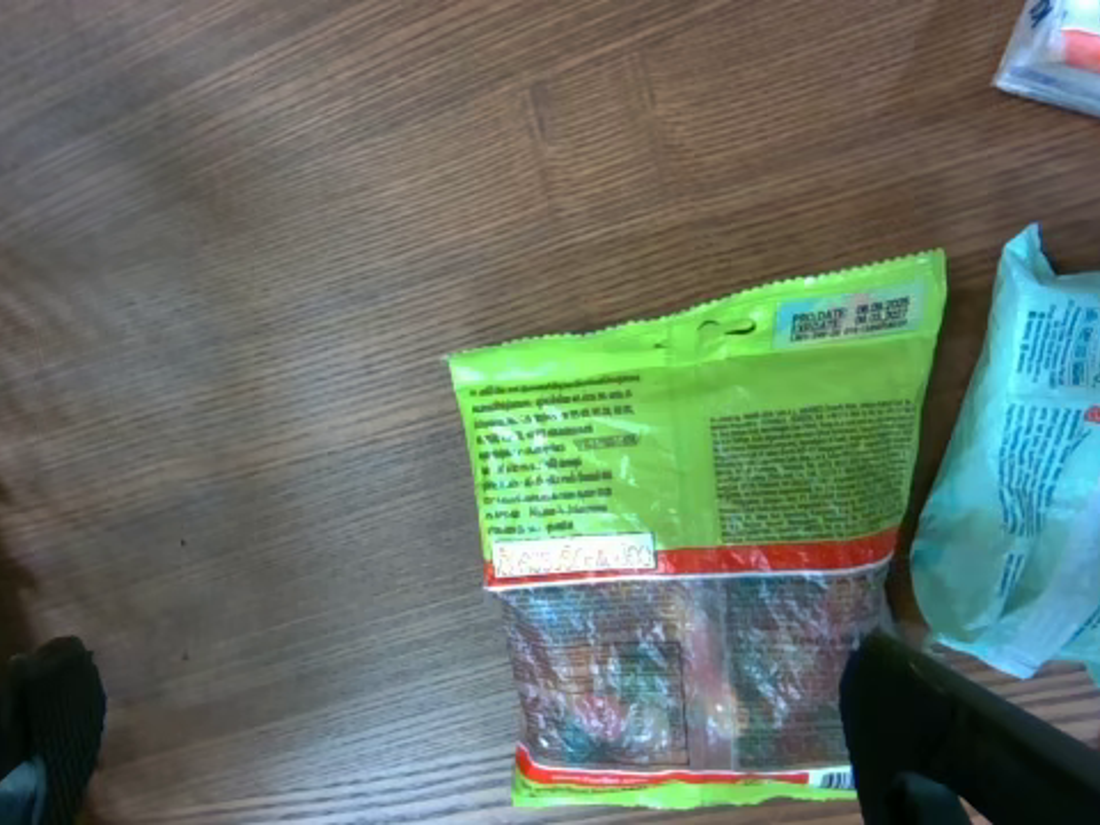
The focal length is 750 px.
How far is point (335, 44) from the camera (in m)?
0.24
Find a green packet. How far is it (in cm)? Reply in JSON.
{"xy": [690, 436], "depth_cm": 21.9}
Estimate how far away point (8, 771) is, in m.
0.08
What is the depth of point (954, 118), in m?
0.22
